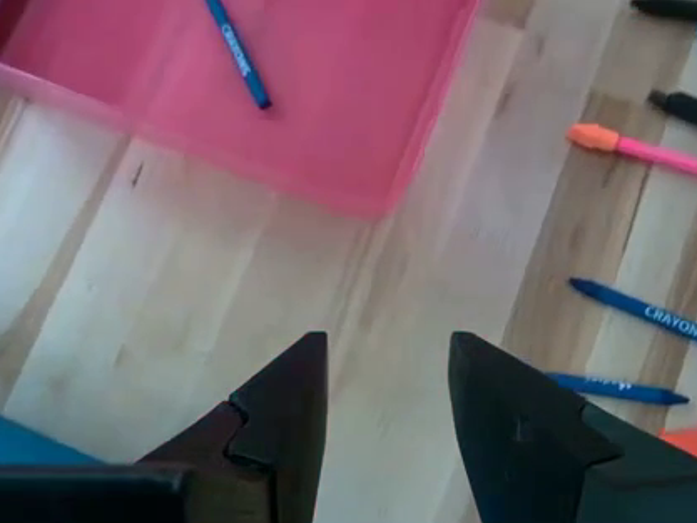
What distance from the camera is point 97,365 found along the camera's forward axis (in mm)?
280

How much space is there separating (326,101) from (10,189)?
181mm

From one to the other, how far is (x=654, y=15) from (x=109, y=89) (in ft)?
1.00

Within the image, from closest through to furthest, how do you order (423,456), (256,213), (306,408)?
(306,408), (423,456), (256,213)

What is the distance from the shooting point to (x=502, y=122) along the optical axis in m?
0.29

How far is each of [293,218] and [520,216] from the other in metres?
0.12

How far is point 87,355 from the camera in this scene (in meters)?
0.28

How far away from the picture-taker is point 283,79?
0.986 feet

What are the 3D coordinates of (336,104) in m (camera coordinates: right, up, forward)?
(-0.007, 0.086, 0.297)

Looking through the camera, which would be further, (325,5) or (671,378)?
(325,5)

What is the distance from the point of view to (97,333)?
282mm

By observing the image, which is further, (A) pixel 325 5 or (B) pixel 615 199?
(A) pixel 325 5

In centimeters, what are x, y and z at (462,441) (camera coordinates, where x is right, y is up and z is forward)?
(2.1, -3.3, 9.8)

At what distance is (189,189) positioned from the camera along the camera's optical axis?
293 millimetres

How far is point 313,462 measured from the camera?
0.284 feet

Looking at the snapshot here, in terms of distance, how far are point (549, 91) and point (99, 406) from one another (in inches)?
11.44

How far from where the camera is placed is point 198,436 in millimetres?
64
